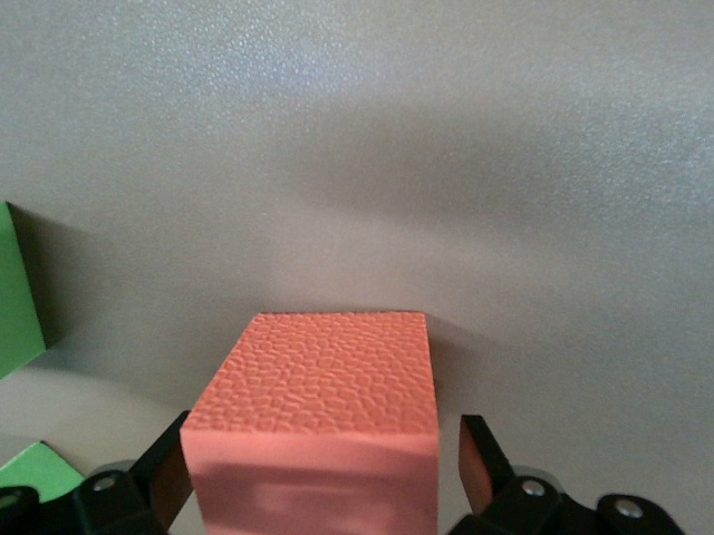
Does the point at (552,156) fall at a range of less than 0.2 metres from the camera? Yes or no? Yes
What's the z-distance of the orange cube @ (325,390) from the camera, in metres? 0.111 metres
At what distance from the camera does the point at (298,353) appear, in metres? 0.128 metres
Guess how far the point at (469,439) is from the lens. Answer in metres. 0.135 metres
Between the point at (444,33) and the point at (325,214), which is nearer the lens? The point at (444,33)
